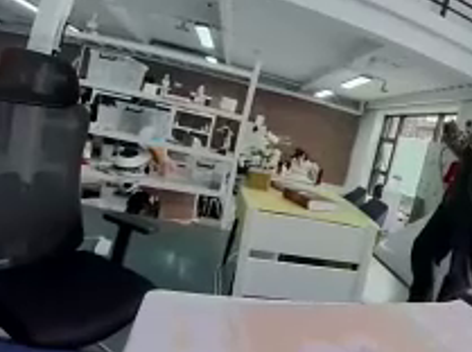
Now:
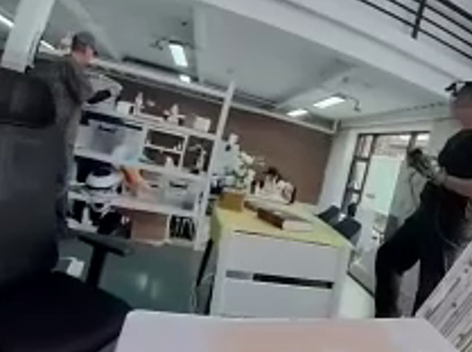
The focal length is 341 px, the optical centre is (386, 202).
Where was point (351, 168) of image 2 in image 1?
[377, 149]
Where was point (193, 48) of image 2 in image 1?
[219, 29]
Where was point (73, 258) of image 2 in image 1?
[101, 237]
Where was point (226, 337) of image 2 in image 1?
[245, 321]
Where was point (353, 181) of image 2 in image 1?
[380, 163]
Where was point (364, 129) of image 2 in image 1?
[391, 110]
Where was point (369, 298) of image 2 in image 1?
[396, 281]
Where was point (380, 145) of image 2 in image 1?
[407, 127]
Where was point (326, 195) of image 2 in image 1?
[352, 176]
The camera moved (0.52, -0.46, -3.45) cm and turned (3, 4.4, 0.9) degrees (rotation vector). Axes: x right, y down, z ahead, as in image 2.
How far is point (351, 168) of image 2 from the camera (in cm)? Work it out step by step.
Same point in image 1: (377, 149)
Lens distortion: small
Corrected for the turn = (377, 149) rotated by (-3, -4.4, -0.9) degrees = (350, 167)
Disparity in x = 350 - 351 = -1 px, too small to triangulate
Depth by eye ≈ 683.3 cm
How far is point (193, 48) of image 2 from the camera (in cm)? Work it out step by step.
Same point in image 1: (219, 29)
Lens distortion: too large to triangulate
Depth by eye ≈ 428.2 cm
